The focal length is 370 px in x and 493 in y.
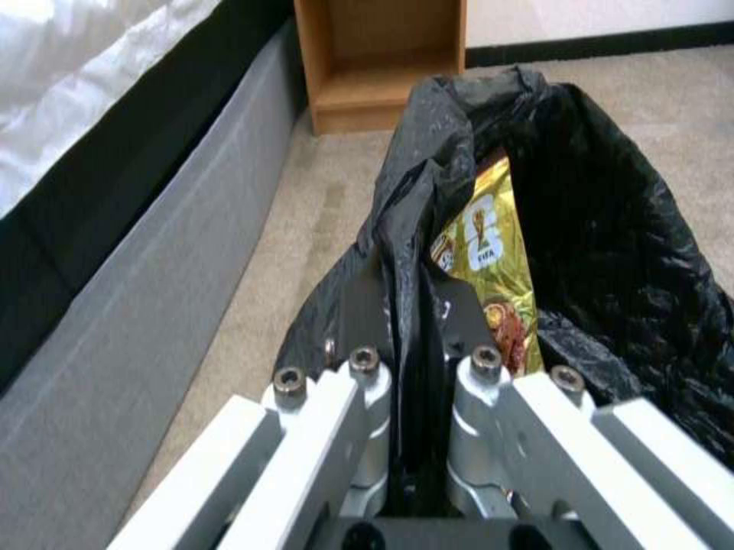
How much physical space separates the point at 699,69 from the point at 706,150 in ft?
1.199

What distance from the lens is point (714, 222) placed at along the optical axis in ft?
1.991

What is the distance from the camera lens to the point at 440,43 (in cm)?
113.7

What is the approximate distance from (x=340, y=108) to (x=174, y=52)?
47.7 cm

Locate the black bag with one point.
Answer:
(627, 229)

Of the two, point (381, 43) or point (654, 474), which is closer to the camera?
point (654, 474)

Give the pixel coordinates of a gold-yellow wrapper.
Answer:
(489, 260)

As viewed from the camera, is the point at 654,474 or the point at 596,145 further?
the point at 596,145

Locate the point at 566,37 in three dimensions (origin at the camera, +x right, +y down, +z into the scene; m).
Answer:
(0.603, -0.531, 1.105)

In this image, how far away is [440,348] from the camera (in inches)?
3.95

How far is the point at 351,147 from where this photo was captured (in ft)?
3.101

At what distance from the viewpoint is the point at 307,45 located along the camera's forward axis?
35.75 inches

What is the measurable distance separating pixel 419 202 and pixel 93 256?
427mm

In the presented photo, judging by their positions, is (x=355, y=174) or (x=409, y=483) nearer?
(x=409, y=483)

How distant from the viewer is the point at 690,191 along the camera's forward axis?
67.0cm

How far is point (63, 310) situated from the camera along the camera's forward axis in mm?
379

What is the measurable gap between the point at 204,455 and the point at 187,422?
507 mm

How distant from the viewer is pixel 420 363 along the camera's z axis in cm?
10.8

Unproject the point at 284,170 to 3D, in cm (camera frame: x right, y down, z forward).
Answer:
(-19.8, -18.9, 90.8)
